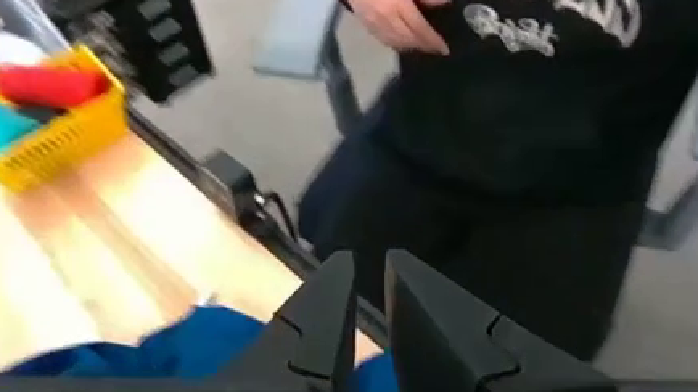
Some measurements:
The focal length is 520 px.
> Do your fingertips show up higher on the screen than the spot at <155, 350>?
yes
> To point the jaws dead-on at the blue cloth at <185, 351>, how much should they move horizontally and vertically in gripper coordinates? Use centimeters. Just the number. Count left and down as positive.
+10.6, +17.7
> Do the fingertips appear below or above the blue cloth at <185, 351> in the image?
above
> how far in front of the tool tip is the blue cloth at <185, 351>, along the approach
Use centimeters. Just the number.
19.7
